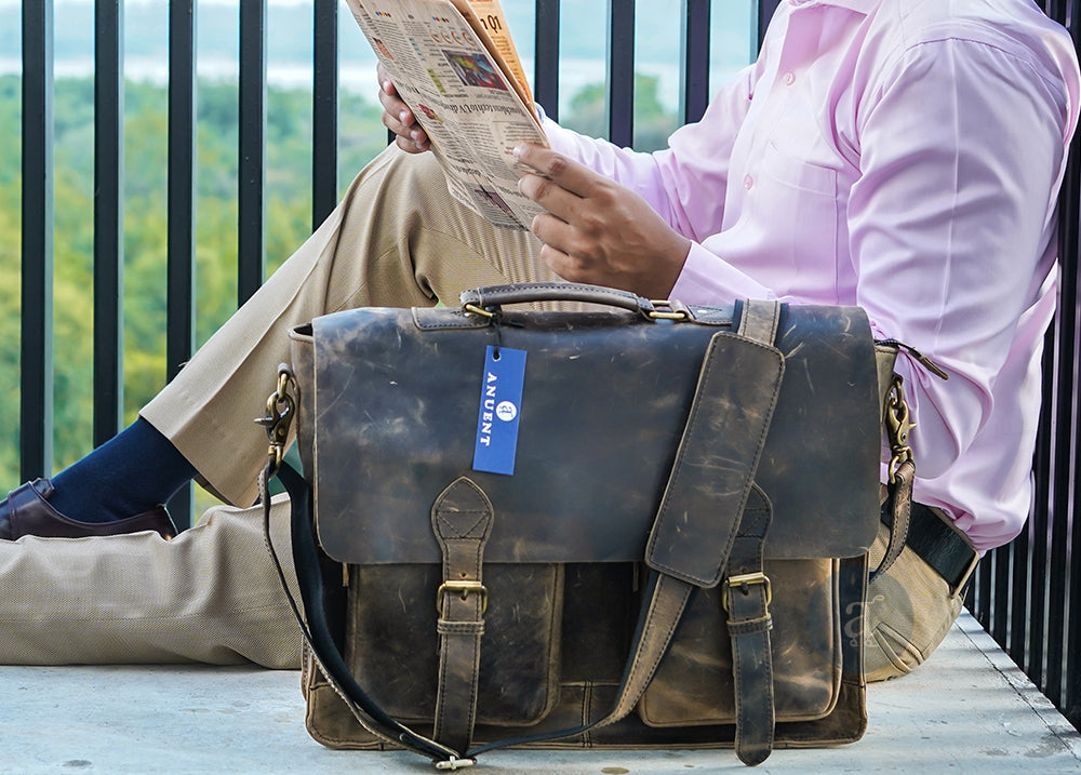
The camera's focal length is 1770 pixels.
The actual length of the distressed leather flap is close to 0.4 meters.
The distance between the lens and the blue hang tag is 1.2 meters.
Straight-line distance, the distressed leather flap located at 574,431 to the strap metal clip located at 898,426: 0.2 meters.
